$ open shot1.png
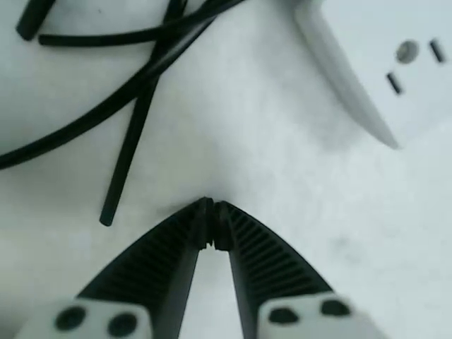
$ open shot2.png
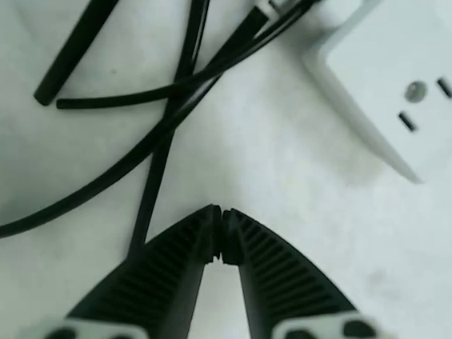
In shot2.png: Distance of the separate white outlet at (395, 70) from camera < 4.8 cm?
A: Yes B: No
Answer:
B
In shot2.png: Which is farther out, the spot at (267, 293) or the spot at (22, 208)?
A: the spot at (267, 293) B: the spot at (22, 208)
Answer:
B
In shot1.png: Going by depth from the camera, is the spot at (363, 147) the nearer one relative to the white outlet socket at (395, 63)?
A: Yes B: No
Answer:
B
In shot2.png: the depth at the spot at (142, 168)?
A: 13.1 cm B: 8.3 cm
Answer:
A
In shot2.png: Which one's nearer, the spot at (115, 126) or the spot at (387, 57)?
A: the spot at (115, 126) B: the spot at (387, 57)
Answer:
B
